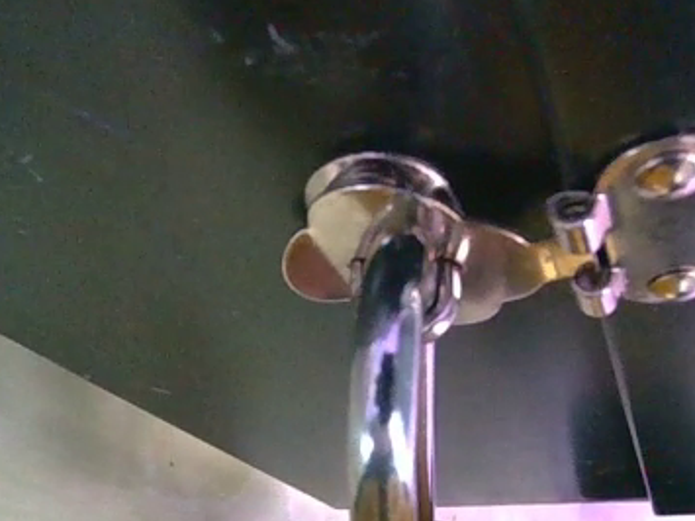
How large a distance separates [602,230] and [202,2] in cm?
3.9

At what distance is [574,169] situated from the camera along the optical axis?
0.06 meters

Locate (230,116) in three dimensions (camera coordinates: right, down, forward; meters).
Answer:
(-0.010, -0.012, 0.067)

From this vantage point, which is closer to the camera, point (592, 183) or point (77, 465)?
point (592, 183)

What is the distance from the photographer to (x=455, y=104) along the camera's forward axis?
6.1 centimetres

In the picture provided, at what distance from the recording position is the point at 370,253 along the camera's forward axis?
0.07m

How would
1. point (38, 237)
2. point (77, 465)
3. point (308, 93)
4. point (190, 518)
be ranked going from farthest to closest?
point (190, 518) → point (77, 465) → point (38, 237) → point (308, 93)

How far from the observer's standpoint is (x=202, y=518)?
6.06 inches

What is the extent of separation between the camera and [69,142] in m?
0.07

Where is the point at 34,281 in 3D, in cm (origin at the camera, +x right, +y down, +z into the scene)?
(-3.7, 0.3, 9.4)

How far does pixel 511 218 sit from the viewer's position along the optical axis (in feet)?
0.24

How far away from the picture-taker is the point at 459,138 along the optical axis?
64 millimetres

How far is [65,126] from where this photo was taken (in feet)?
0.23

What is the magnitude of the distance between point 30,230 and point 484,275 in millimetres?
49

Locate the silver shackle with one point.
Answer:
(394, 424)

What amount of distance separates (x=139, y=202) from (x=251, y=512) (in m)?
0.11

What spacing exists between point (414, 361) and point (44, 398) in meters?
0.08

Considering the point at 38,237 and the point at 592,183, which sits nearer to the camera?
the point at 592,183
